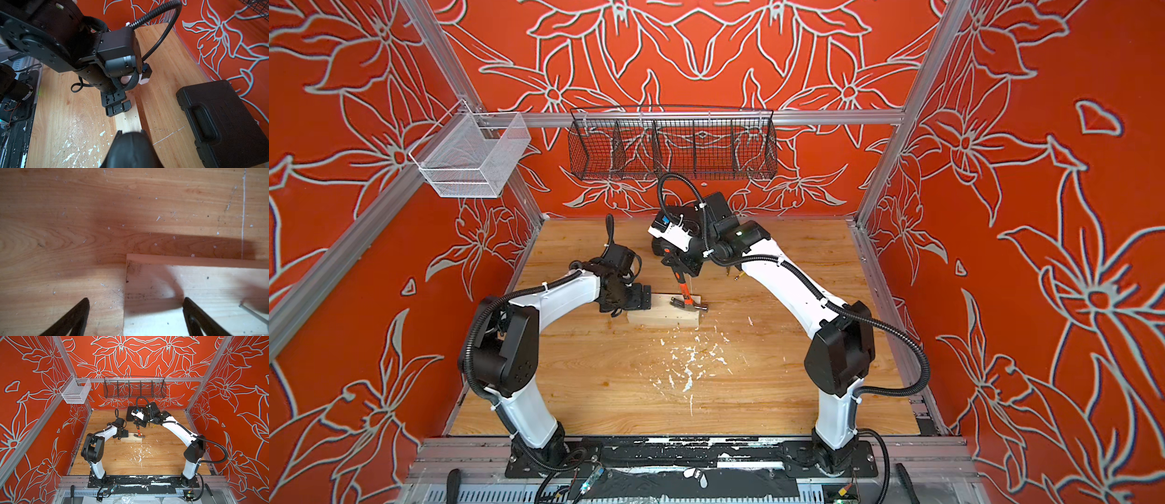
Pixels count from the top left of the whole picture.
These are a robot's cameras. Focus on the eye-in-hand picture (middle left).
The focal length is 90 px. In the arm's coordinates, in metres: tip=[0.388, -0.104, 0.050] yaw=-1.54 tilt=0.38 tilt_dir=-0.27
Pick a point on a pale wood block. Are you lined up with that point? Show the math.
Pale wood block: pixel (211, 284)
Spot straight below the gripper: (136, 302)
Gap right in the picture ≈ 0.074 m
Gap up in the picture ≈ 0.017 m
Picture right, in the arm's axes = (cos(yaw), sin(yaw)) = (cos(-1.54), sin(-1.54)) = (0.031, -1.000)
Picture up, in the arm's axes = (-sin(yaw), cos(yaw)) = (1.000, 0.031)
Move = gap right × picture right + gap up × picture up = 0.074 × (0.031, -1.000) + 0.017 × (1.000, 0.031) = (0.019, -0.073) m
Target = tip + move = (0.388, -0.104) + (0.019, -0.073) = (0.407, -0.177) m
Distance to move = √(0.019² + (-0.073)²) = 0.075 m
Lined up (within 0.02 m)? 0.075 ≥ 0.02, so no
